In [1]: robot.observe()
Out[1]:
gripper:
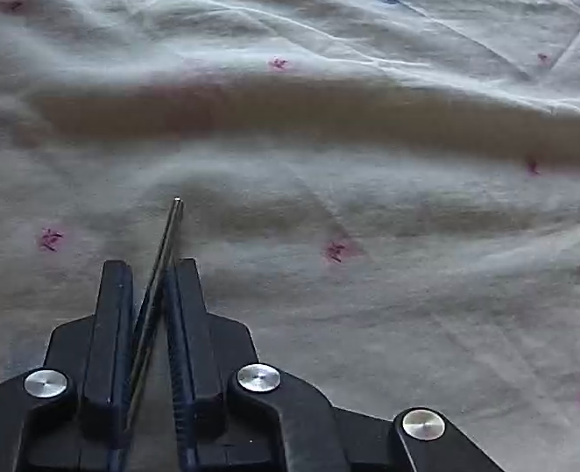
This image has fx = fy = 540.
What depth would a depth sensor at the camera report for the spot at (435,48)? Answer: 19.2 cm
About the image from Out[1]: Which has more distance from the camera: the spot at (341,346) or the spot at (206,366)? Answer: the spot at (341,346)
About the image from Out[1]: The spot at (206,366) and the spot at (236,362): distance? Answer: 0.7 cm
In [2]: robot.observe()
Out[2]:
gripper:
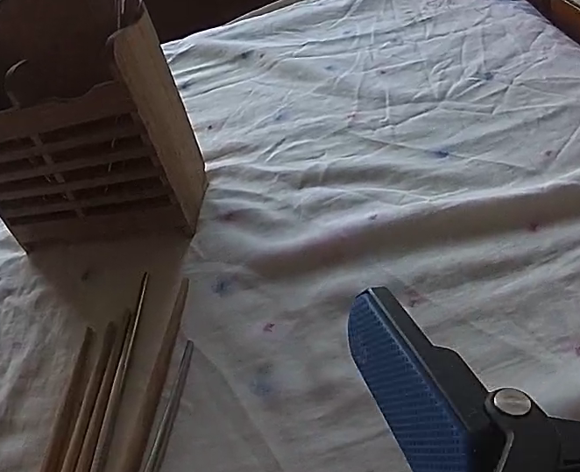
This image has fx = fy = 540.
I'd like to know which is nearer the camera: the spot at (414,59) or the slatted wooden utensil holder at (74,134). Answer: the slatted wooden utensil holder at (74,134)
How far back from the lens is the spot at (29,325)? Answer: 31.5 cm
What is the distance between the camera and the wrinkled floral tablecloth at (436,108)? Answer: 38.1 cm
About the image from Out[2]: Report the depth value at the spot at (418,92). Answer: 39.9 cm
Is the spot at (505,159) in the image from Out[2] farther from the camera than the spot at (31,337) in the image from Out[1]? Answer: yes
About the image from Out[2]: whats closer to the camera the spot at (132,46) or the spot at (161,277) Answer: the spot at (132,46)
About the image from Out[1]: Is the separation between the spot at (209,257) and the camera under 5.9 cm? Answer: no
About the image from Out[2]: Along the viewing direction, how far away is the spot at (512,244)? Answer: 27.7 cm
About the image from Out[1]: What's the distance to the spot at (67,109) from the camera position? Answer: 14.6 cm
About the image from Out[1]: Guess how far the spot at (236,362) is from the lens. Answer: 9.2 cm
